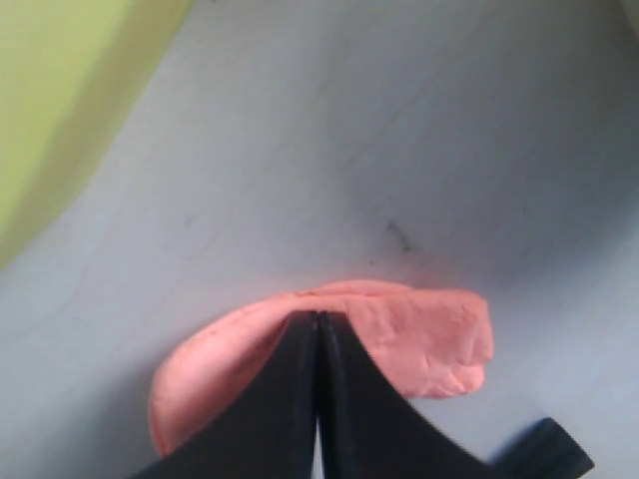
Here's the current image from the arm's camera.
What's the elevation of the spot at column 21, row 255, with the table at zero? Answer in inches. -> 0.0
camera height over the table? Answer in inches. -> 4.0
